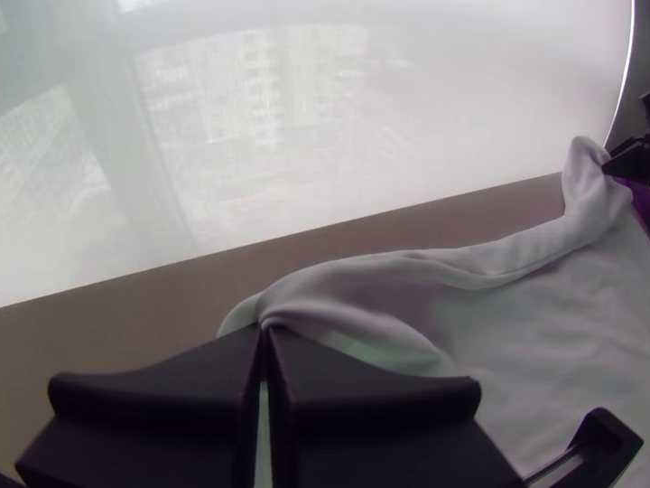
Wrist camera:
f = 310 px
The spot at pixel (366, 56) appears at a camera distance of 37.5 cm.
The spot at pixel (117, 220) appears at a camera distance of 36.6 cm.
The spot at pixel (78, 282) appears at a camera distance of 38.4 cm.
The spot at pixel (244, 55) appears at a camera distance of 31.7 cm.
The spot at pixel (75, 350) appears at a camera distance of 16.2 cm.
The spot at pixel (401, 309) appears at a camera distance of 19.0 cm.
